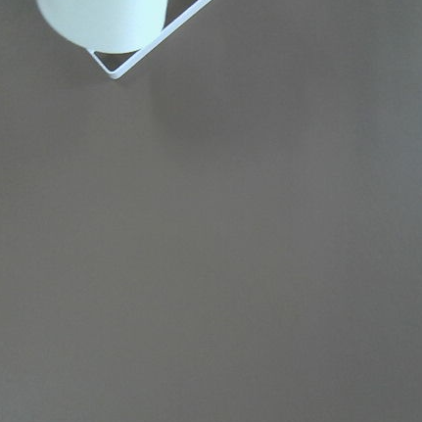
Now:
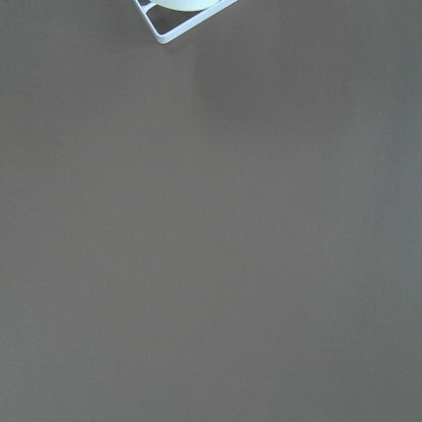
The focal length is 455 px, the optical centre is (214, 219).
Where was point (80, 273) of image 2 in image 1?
[41, 351]
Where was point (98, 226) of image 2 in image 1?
[46, 302]
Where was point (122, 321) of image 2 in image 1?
[93, 385]
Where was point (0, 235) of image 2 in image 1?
out of view
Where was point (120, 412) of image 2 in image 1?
out of view
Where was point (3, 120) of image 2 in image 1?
out of view
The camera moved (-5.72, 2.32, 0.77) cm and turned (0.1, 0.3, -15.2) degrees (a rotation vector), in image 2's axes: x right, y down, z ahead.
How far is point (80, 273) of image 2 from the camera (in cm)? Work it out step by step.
Match in image 1: (41, 351)
Lens distortion: small
With the camera's turn undone = (41, 351) rotated by (-0.1, -0.3, 15.2) degrees = (9, 302)
Shift in x = 9 − 80 = -71 px
Pixels from centre = 9 − 214 = -205 px
Depth = (focal length × move right − pixels from centre × move ahead) ÷ shift = (455 × (-5.72) − (-205) × 0.77) ÷ (-71) = (-2602.6 − (-157.85)) ÷ (-71) = -2444.75 ÷ (-71) = 34.4 cm
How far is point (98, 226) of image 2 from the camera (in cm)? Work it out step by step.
Match in image 1: (46, 302)
Lens distortion: small
With the camera's turn undone = (46, 302) rotated by (-0.1, -0.3, 15.2) degrees = (27, 256)
Shift in x = 27 − 98 = -71 px
Pixels from centre = 27 − 214 = -187 px
Depth = (focal length × move right − pixels from centre × move ahead) ÷ shift = (455 × (-5.72) − (-187) × 0.77) ÷ (-71) = (-2602.6 − (-143.99)) ÷ (-71) = -2458.61 ÷ (-71) = 34.6 cm
